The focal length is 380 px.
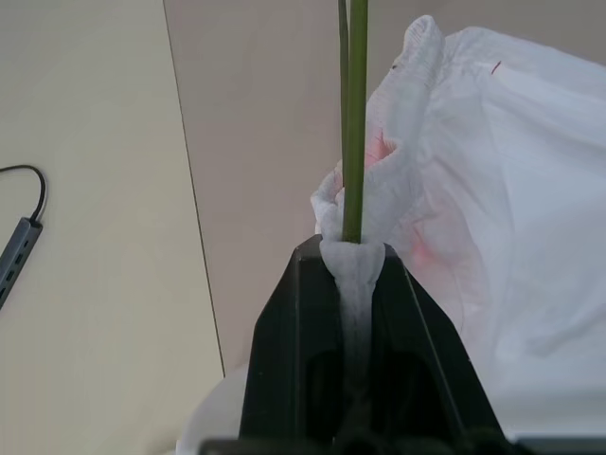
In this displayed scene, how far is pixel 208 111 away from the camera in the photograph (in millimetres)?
356

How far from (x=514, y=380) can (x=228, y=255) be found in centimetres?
21.5

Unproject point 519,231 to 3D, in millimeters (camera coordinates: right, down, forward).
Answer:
(132, 2, 225)

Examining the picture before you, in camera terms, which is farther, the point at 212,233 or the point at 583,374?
the point at 212,233

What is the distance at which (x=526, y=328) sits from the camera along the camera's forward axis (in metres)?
0.213

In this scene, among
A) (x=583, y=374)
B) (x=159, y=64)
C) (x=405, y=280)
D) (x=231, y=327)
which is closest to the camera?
(x=405, y=280)

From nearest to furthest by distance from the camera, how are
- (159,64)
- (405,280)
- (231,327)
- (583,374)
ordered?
(405,280) → (583,374) → (231,327) → (159,64)

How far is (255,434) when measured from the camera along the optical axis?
0.188 feet

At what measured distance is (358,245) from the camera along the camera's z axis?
0.220 feet

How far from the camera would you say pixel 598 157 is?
0.219 m

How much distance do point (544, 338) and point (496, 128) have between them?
0.135m

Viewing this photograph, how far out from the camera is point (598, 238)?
211mm

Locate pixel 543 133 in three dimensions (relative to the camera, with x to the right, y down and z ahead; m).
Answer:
(0.152, -0.060, 0.233)

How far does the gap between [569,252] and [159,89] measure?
1.272 feet

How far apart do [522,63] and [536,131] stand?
0.047 meters

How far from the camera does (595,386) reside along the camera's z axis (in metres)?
0.196

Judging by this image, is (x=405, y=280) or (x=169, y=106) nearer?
(x=405, y=280)

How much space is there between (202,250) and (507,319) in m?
0.233

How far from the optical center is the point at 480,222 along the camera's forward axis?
236mm

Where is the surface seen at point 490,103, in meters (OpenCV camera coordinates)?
(0.126, -0.083, 0.249)

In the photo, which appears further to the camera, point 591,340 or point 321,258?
point 591,340

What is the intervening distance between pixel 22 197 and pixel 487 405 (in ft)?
1.717

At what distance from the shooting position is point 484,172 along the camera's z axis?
243 millimetres
